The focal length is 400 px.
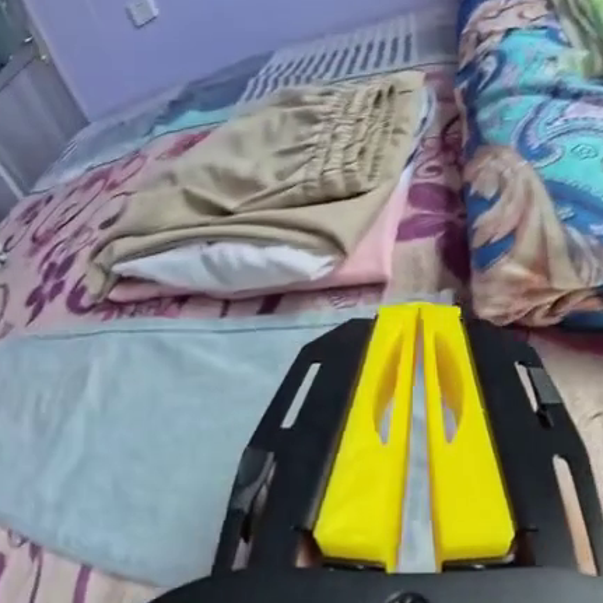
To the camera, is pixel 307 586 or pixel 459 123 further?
pixel 459 123

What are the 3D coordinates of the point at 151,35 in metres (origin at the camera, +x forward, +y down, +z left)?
(1.273, -0.961, 0.615)

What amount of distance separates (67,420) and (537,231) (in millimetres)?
476

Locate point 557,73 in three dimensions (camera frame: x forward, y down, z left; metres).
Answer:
(0.260, -0.204, -0.208)

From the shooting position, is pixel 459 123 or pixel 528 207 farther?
pixel 459 123

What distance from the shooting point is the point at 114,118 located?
1467mm

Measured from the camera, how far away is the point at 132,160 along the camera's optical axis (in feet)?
2.989

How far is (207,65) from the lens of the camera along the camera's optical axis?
133.2cm

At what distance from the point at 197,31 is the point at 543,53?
134.0 cm

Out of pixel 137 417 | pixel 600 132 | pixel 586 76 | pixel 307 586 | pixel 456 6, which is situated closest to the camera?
pixel 307 586

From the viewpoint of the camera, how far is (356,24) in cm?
110.5

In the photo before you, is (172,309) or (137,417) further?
(172,309)

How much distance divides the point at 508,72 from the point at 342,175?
0.633 ft

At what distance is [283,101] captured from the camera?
1.618 ft

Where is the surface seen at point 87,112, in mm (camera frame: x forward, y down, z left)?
(1583, -816, 1003)

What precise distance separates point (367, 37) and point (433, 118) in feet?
2.256

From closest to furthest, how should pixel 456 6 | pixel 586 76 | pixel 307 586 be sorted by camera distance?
pixel 307 586, pixel 586 76, pixel 456 6

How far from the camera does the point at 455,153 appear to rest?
0.426 m

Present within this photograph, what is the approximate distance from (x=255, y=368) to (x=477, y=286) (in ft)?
0.670

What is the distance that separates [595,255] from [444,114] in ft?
1.280

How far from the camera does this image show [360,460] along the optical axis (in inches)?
2.87

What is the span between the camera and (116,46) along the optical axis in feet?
4.342

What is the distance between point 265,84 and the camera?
956 mm
